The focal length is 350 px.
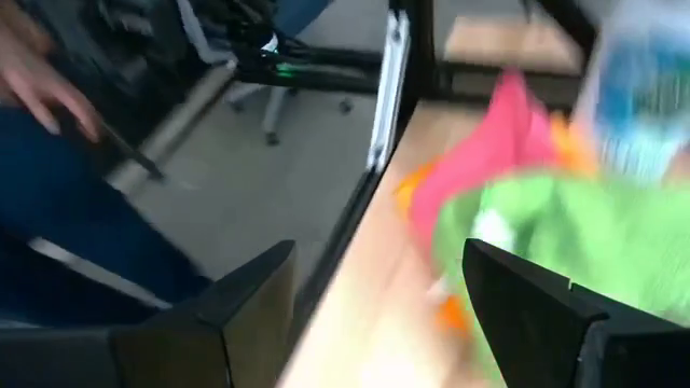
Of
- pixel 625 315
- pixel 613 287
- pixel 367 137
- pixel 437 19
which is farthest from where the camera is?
pixel 367 137

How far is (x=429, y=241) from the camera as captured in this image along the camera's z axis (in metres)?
0.297

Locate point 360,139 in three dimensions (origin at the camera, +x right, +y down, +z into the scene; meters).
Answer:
(0.012, -0.066, 0.414)

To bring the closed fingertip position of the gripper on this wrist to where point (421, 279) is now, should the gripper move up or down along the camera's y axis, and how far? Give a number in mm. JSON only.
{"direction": "down", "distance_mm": 53}

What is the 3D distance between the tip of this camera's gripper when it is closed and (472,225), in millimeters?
113

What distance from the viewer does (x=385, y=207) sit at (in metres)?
0.347

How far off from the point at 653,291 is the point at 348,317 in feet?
0.669

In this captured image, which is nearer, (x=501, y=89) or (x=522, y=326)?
(x=522, y=326)

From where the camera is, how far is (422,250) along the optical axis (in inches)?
12.22

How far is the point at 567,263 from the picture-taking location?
0.201m

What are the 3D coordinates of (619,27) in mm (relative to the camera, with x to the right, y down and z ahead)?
(160, -100, 206)

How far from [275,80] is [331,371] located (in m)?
0.402

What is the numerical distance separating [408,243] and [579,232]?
0.466 feet

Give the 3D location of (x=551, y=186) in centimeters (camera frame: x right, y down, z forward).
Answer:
(12.5, -0.5, 21.7)

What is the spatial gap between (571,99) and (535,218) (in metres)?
0.226

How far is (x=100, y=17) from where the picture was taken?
30.4cm

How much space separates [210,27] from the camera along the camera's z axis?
0.440 meters

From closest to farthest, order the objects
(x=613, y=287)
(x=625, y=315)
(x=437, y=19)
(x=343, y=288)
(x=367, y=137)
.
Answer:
(x=625, y=315)
(x=613, y=287)
(x=343, y=288)
(x=437, y=19)
(x=367, y=137)

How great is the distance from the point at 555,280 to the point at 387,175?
0.975ft

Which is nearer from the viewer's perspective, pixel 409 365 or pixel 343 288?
pixel 409 365

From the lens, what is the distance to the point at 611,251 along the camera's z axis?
0.209 m

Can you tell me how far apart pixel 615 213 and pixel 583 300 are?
0.202 m

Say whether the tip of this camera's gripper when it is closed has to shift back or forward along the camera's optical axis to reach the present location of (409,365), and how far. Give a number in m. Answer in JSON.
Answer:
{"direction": "forward", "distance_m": 0.149}

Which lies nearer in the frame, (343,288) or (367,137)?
(343,288)

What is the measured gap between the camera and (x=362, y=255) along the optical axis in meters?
0.319

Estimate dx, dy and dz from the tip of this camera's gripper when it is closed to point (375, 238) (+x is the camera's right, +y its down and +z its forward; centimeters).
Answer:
(1.3, 2.2, 21.9)

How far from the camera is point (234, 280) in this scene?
77 mm
